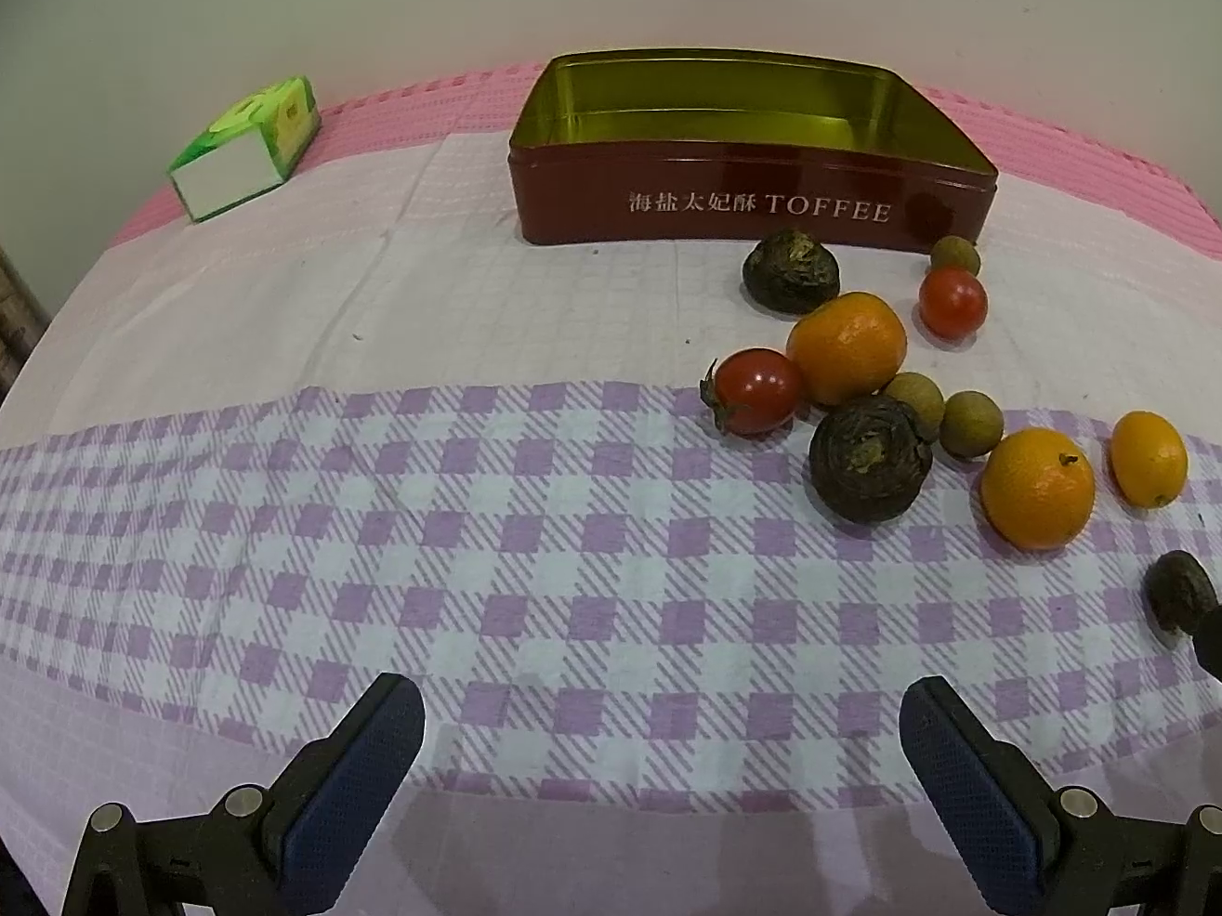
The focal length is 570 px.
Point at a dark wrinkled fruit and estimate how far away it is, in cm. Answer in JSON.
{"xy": [867, 455], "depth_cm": 16.0}
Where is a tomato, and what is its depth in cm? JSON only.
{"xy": [753, 392], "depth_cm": 17.1}
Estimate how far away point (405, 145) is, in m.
0.32
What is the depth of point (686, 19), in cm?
35.8
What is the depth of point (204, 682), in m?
0.14
